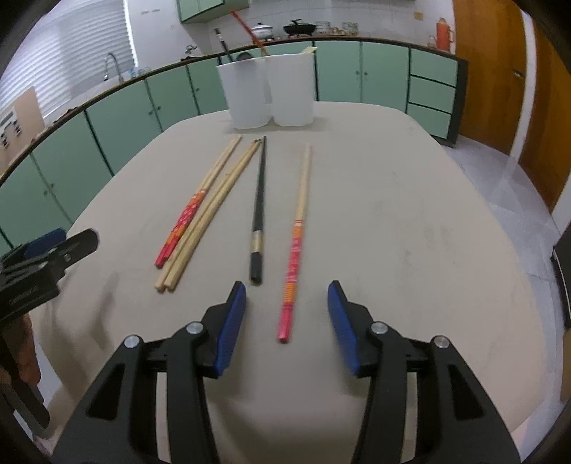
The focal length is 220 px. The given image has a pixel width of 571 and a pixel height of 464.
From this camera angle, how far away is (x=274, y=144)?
280mm

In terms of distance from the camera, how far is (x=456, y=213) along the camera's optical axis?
159 millimetres

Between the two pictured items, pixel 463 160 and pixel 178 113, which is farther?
pixel 178 113

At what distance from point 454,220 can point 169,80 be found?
73.44 inches

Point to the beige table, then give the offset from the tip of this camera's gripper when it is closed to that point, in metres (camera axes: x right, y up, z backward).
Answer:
(410,232), offset (0.096, 0.038, -0.022)

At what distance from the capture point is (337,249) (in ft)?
0.489

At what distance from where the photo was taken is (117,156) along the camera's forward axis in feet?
3.474

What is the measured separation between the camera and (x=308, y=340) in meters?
0.109

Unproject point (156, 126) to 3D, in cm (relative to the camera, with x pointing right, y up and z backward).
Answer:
(-94.8, 77.6, -124.1)

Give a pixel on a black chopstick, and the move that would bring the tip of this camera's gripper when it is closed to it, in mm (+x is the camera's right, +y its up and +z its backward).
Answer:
(259, 211), offset (-24, 55, -51)

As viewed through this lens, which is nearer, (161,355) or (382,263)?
(161,355)

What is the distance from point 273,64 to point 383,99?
1.531m

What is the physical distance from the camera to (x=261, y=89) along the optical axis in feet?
0.951

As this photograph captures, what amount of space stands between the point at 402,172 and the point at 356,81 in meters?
1.604

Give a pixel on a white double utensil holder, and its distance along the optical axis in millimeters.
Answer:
(271, 93), 293 millimeters

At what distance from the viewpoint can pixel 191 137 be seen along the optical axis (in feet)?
1.183

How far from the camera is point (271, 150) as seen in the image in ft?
0.870

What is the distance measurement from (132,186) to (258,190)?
218mm

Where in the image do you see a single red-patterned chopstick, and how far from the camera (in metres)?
(296, 243), 0.154 metres

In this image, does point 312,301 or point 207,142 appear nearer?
point 312,301

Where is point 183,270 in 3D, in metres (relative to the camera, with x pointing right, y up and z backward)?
(-0.077, -0.027, -0.150)
